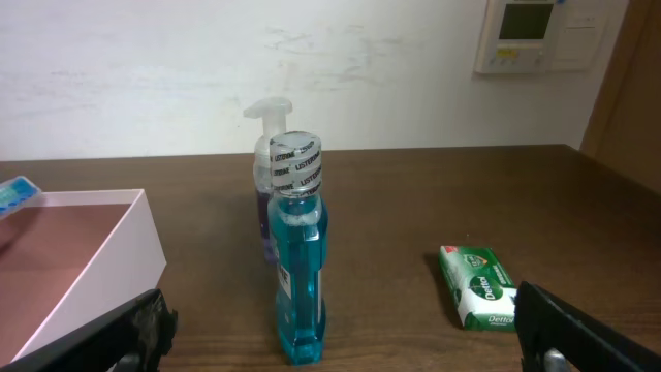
[request] Report the depth value at the surface at x=517, y=187.
[reply] 52.1cm
[request] depth of the surface at x=140, y=184
[reply] 51.9cm
[request] Is the gap between the camera and the surface at x=297, y=62 smaller than 100cm? True or false?
[reply] true
[request] Where along the depth axis is the surface at x=584, y=210, counting from the camera?
[reply] 46.6cm
[request] I'd like the distance from the camera to the surface at x=91, y=142.
[reply] 59.1cm
